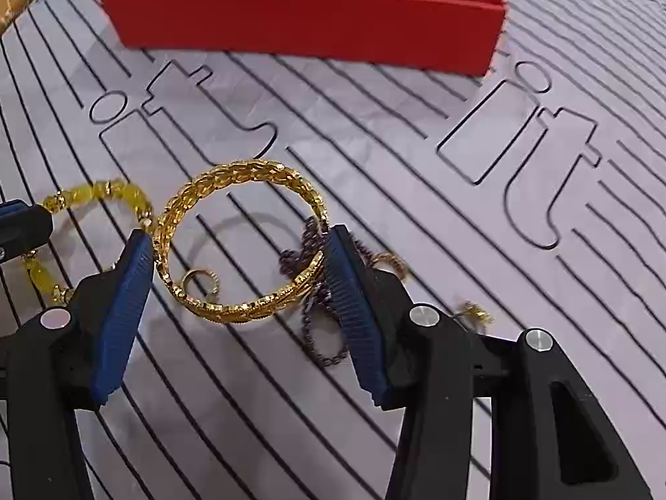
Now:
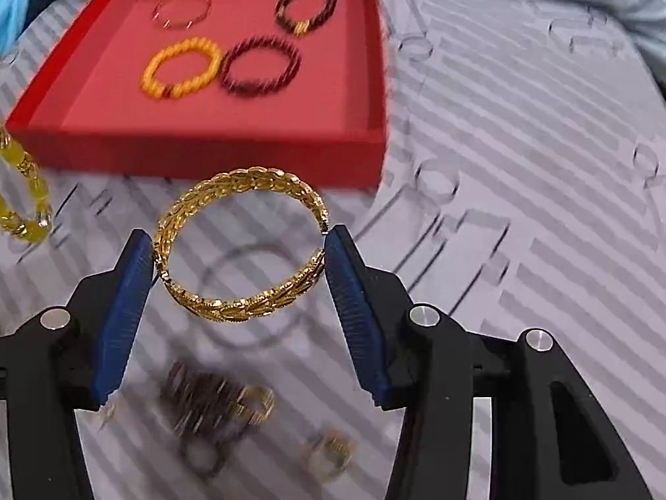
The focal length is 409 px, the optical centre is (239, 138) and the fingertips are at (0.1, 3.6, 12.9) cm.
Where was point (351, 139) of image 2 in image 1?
[472, 5]
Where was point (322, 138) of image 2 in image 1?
[443, 6]
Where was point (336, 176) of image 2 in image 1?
[451, 52]
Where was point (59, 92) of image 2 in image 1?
out of view
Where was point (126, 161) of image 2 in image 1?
[227, 39]
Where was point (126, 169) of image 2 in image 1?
[228, 46]
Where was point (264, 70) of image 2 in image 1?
out of view
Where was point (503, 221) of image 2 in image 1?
[591, 121]
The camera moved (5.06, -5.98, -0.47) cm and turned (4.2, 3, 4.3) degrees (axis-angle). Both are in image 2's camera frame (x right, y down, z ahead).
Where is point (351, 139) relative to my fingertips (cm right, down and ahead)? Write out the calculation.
Same point in image 1: (472, 5)
Lens distortion: too large to triangulate
Estimated depth: about 18.4 cm
Right of the camera: about 5.2 cm
Down from the camera: about 0.0 cm
Offset = (right, down, depth) - fingertips = (5.2, 0.0, 18.4) - (0.1, 3.6, 12.9) = (5.1, -3.6, 5.5) cm
Between the fingers? no
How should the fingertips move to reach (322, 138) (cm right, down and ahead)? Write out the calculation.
Same point in image 1: (443, 6)
Lens distortion: too large to triangulate
Estimated depth: about 18.7 cm
Right of the camera = (x - centre x) * depth / focal length = (322 - 239) * 18.7 / 409 = 3.8 cm
Down from the camera = (y - centre y) * depth / focal length = (138 - 138) * 18.7 / 409 = 0.0 cm
Offset = (right, down, depth) - fingertips = (3.8, 0.0, 18.7) - (0.1, 3.6, 12.9) = (3.7, -3.6, 5.8) cm
Between the fingers? no
